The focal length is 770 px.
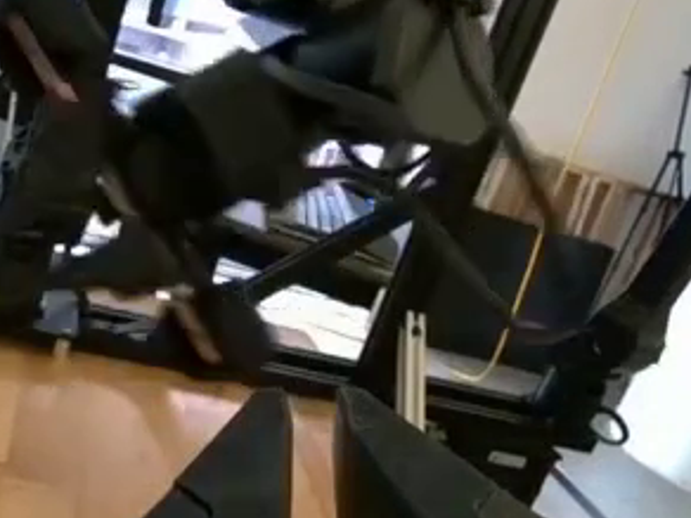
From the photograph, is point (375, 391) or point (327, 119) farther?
point (375, 391)

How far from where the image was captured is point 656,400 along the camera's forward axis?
141.85 inches

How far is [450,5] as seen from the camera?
0.353 meters

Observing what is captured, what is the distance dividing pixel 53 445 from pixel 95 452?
0.107 feet

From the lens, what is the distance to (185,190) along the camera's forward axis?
347mm

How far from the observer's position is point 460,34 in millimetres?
351

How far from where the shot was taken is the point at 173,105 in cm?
35.7

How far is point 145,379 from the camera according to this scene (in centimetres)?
68.0

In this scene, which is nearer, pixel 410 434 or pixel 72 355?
pixel 410 434

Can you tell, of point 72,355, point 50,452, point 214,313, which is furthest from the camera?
point 72,355

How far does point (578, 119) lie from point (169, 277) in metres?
3.203

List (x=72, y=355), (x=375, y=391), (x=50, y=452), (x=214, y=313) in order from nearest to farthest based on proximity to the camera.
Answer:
(x=214, y=313) → (x=50, y=452) → (x=72, y=355) → (x=375, y=391)

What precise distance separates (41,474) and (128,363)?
205mm

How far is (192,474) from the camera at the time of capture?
7.6 centimetres

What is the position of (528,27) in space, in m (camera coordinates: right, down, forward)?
(0.146, -0.190, 0.664)

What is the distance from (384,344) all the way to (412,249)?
0.104m

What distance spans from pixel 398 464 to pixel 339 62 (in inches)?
11.70

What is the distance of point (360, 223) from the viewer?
0.713 metres

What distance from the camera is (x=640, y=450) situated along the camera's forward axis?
3.633 metres

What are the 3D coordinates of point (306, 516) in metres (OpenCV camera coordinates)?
(-0.031, 0.198, 0.582)

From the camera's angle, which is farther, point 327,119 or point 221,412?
point 221,412

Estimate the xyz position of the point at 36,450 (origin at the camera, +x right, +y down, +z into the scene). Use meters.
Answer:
(-0.221, 0.137, 0.518)

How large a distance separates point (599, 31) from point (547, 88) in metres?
0.284
